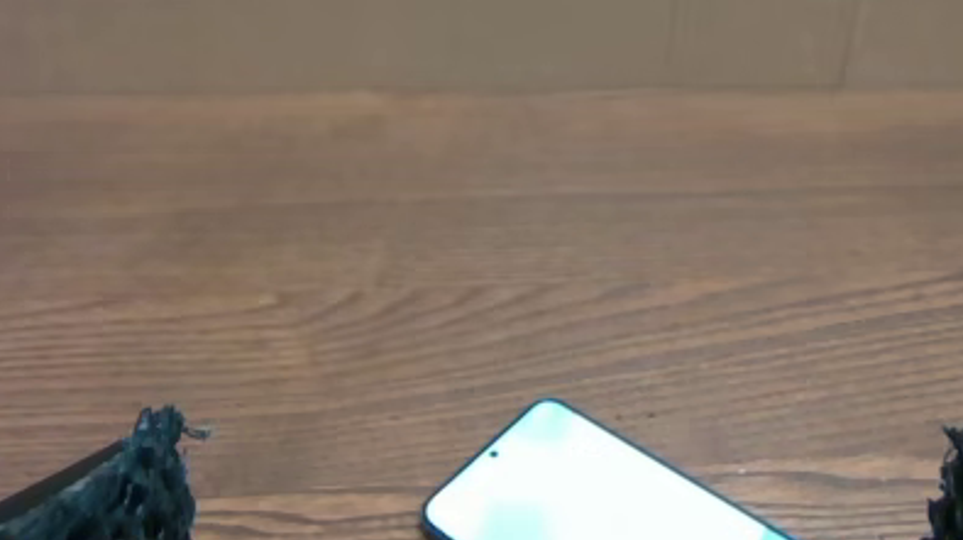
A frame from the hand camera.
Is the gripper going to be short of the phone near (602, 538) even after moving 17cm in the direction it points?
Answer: No
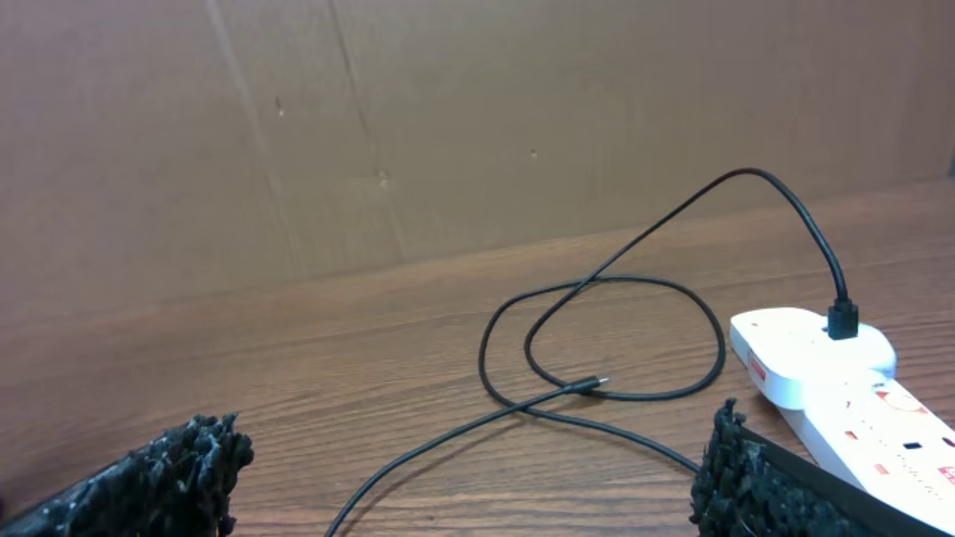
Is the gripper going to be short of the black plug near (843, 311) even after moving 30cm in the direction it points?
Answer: No
